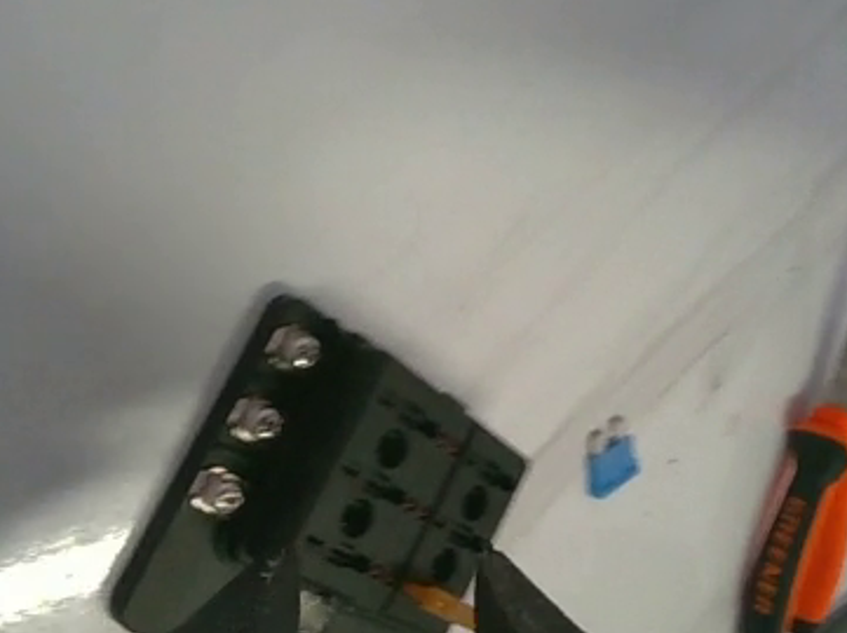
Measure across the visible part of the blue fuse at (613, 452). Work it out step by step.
True span ≈ 2.1 cm
Edge pixels: (613, 418), (613, 491)
Apparent span = 491 − 418 = 73 px
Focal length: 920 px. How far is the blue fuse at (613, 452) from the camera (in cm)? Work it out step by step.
Distance = focal length × true span ÷ apparent span = 920 × 2.1 ÷ 73 = 26.5 cm
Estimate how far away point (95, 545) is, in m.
0.165
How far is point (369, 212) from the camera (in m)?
0.187
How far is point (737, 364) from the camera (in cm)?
30.5
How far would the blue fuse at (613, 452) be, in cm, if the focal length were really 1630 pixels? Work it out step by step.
Distance = focal length × true span ÷ apparent span = 1630 × 2.1 ÷ 73 = 46.9 cm
